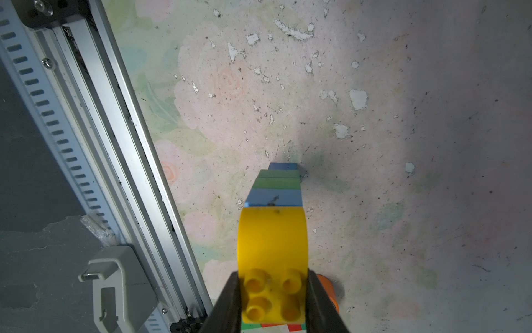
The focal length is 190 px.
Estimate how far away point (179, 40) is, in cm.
19.7
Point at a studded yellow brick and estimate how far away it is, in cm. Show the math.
Pixel: (272, 247)
Edge pixels: (237, 265), (307, 265)
Size in pixels = 307 − 237 = 70 px
True size ≈ 3.1 cm
Depth = focal length × true size / size in pixels = 190 × 3.1 / 70 = 8.4 cm
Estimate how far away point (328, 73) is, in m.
0.201
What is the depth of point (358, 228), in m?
0.255
